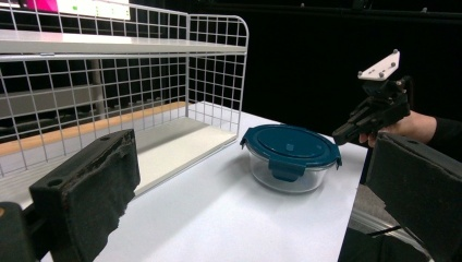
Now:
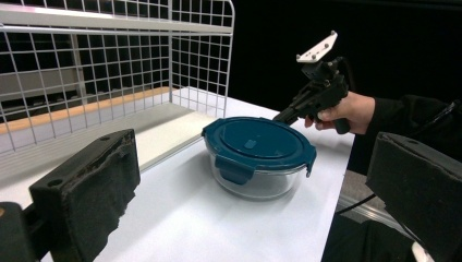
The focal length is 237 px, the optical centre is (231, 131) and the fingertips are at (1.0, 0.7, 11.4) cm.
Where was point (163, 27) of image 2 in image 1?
[182, 50]
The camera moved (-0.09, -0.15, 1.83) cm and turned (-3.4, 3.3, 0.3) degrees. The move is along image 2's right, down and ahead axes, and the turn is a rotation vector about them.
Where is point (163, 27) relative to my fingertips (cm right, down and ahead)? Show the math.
Match in image 1: (182, 50)
Lens distortion: small
With the camera's turn undone = (182, 50) rotated by (3.4, -3.3, -0.3) degrees = (166, 33)
Parallax in y = 33 − 27 = 6 px, too small to triangulate
Depth ≈ 29.3 cm
Right of the camera = (x − centre x) × depth / focal length = (163 − 231) × 29.3 / 237 = -8.4 cm
Down from the camera = (y − centre y) × depth / focal length = (27 − 131) × 29.3 / 237 = -12.9 cm
From the fingertips = (right, down, depth) − fingertips = (-8.4, -12.9, 29.3) − (1.0, 0.7, 11.4) = (-9.4, -13.6, 17.9) cm
Between the fingers? no
